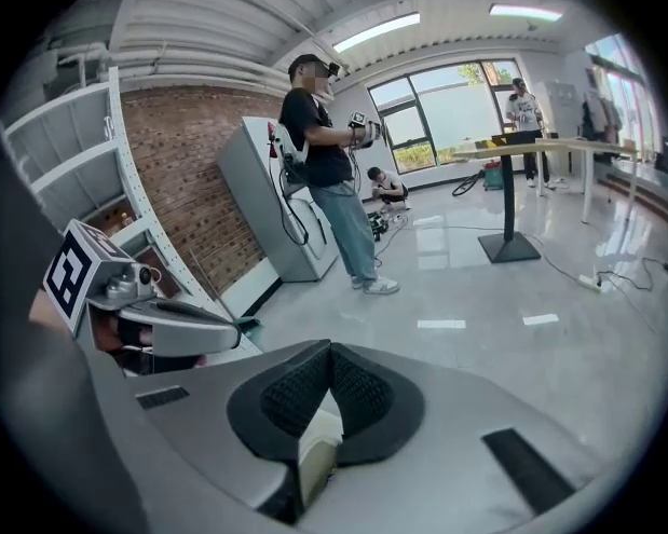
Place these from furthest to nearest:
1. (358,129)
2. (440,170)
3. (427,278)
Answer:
(440,170), (427,278), (358,129)

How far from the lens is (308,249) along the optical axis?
1.370m

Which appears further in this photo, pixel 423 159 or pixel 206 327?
pixel 423 159

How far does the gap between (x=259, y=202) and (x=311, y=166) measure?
2.393 ft

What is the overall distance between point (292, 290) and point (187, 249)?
100.5cm

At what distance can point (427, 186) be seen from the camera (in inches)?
117.03

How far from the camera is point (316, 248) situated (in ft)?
4.815

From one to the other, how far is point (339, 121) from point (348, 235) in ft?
11.928

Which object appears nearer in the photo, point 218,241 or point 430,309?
point 430,309

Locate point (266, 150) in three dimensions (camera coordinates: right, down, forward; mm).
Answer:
(-507, -869, 1008)

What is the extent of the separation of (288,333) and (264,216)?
97.1 cm

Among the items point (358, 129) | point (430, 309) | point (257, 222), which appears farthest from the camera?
point (257, 222)

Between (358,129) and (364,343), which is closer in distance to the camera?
(358,129)

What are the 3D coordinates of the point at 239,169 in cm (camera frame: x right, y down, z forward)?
(-78.2, -79.8, 111.0)

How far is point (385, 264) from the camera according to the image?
4.385ft

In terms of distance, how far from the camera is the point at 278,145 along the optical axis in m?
0.684

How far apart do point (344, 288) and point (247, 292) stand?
933 mm

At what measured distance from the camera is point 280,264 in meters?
1.621

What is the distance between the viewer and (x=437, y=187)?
9.104ft

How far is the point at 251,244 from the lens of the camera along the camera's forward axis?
1557 millimetres

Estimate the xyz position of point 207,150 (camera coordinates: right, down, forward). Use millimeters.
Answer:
(-1195, -1099, 1103)

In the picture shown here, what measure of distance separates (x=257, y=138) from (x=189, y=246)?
0.990m

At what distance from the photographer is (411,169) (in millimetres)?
3151
